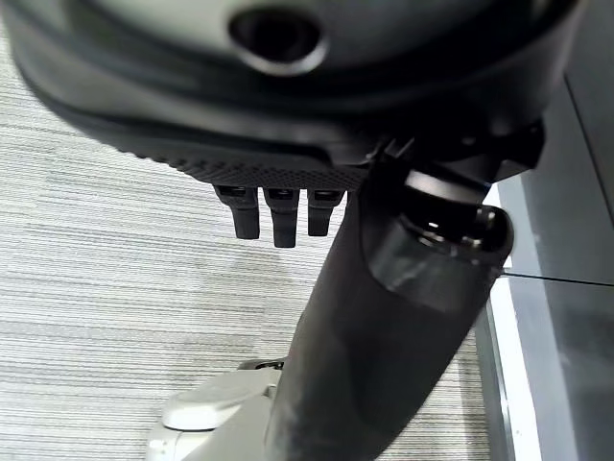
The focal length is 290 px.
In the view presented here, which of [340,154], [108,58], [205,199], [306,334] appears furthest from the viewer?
[205,199]

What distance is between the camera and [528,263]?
54.4 centimetres

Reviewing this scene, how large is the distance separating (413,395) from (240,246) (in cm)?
57.8

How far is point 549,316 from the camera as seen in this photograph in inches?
20.05

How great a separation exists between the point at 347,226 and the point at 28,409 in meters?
0.688

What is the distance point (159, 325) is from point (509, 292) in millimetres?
645

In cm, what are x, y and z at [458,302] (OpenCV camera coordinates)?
(3.4, 1.5, 7.3)

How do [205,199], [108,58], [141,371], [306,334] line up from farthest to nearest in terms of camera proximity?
[205,199], [141,371], [306,334], [108,58]

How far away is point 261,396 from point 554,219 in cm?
64.8

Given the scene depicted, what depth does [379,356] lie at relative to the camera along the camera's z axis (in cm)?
8.3

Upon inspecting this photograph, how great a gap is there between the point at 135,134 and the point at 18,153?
0.815 meters

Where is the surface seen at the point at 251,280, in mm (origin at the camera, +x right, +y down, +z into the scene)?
(-142, 82, 610)

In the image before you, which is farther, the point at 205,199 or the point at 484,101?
the point at 205,199

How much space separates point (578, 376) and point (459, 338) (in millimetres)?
593

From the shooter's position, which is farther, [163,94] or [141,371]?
[141,371]

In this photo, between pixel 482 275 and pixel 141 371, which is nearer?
pixel 482 275

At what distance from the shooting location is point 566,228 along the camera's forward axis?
59.1 centimetres

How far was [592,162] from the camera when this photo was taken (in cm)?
65.3

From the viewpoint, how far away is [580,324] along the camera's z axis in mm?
513

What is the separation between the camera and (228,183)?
3.61 inches

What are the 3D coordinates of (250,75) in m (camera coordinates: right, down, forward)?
(-0.012, -0.030, 0.052)

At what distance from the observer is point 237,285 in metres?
0.602

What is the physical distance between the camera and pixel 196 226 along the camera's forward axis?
0.625 meters
